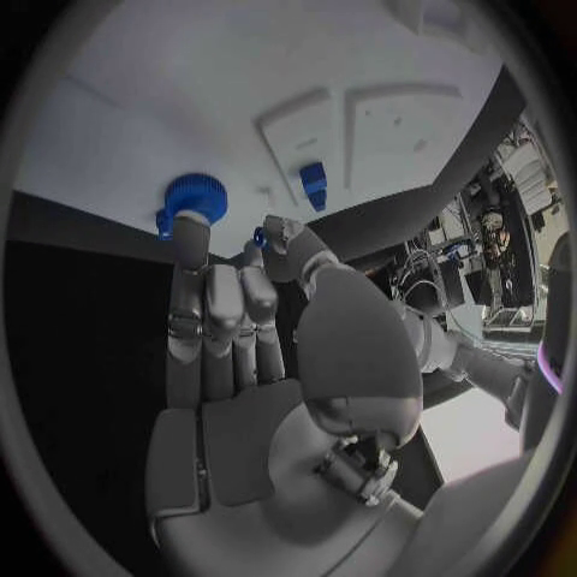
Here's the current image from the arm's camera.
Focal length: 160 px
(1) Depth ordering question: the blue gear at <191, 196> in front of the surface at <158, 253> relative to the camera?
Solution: Yes.
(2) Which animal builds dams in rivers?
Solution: The beaver
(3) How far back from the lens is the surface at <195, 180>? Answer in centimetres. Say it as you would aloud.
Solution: Eleven centimetres.
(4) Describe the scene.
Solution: A grey robotic hand reaches toward a white surface with recessed outlines, where there are several blue parts, including a round one with a ridged edge. Cables and assorted equipment clutter the background on the right. The view is circular with dark corners, like a fisheye lens.
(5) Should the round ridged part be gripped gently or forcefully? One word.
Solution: Gently
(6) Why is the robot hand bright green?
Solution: The robot hand isn't green; it's grey.
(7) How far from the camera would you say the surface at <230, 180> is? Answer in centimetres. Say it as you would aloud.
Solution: Thirteen centimetres.
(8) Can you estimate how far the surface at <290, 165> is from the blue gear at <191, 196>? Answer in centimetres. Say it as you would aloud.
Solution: Nine centimetres.
